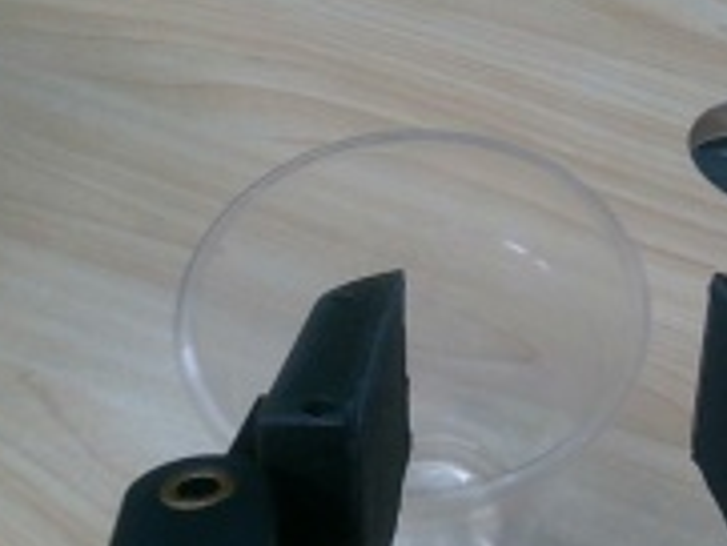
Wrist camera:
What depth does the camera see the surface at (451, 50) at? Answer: 0.315 m
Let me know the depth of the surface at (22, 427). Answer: 0.234 m
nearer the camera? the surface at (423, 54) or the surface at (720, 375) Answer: The surface at (720, 375)
